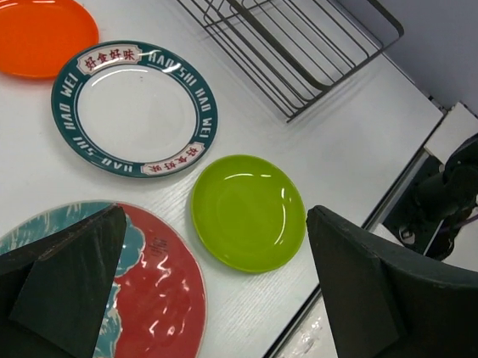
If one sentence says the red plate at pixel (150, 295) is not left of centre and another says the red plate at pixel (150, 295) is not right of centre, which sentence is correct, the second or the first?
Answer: the second
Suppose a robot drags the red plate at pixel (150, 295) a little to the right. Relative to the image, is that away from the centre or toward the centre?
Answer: toward the centre
